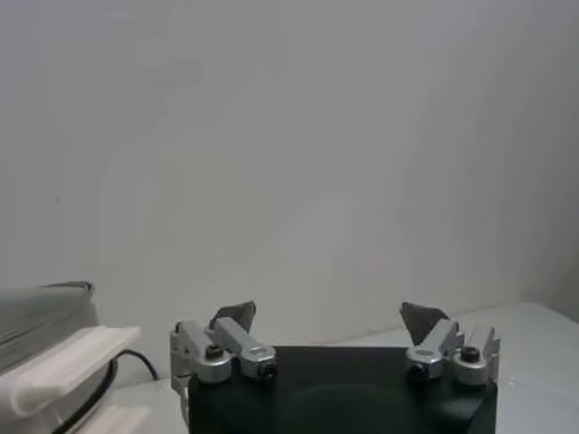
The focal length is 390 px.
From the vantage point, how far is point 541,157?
1.928 feet

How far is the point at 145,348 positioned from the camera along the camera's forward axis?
0.644 m

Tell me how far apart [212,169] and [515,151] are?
47.9 cm

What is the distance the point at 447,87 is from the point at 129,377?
0.695 m

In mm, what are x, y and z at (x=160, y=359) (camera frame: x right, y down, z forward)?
(-210, 233, 642)

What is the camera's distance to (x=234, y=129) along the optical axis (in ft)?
1.996

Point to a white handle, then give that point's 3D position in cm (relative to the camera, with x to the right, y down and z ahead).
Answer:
(71, 360), at (-12.7, 8.4, 23.1)

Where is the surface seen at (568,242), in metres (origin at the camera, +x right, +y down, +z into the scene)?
(0.456, 0.041, 0.600)

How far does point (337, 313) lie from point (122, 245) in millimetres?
363

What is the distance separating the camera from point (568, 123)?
0.582 m

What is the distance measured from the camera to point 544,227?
23.57 inches

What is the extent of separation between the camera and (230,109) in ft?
1.989

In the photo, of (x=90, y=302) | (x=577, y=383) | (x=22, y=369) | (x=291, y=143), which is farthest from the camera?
(x=291, y=143)

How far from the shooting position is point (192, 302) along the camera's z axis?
634 mm

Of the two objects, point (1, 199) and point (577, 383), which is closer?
point (577, 383)

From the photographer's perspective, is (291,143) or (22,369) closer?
(22,369)

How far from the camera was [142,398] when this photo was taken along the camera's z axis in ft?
1.969

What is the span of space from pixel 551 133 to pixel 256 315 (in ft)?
1.808
